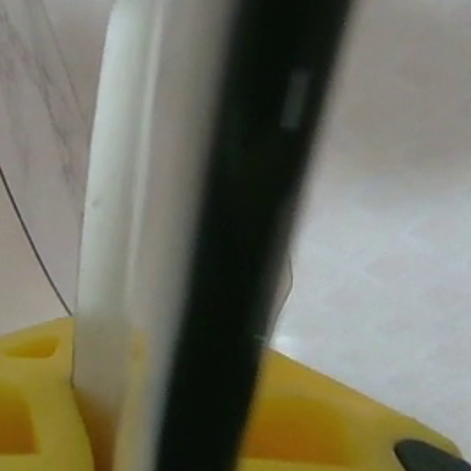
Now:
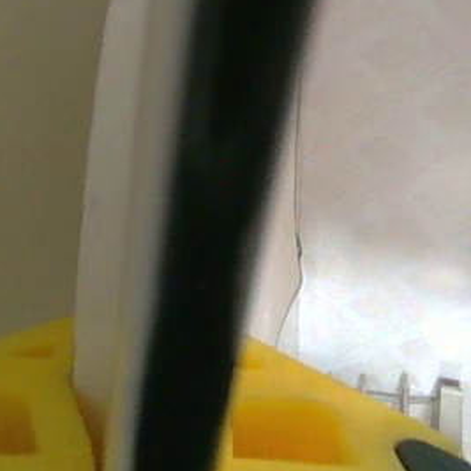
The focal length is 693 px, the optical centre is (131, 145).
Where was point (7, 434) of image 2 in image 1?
on the gripper
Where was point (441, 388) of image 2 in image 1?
hidden
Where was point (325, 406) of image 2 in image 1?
on the gripper
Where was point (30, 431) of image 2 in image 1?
on the gripper
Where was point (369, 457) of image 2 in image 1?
on the gripper
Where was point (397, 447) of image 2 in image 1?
on the gripper
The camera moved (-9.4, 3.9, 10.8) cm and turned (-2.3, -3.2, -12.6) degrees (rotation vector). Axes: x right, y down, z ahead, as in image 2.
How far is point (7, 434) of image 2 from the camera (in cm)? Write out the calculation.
Same point in image 1: it moves with the camera, so can't triangulate
Depth: about 7.2 cm
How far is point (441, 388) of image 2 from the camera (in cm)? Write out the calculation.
Same point in image 1: hidden, so can't triangulate
Depth: about 48.4 cm
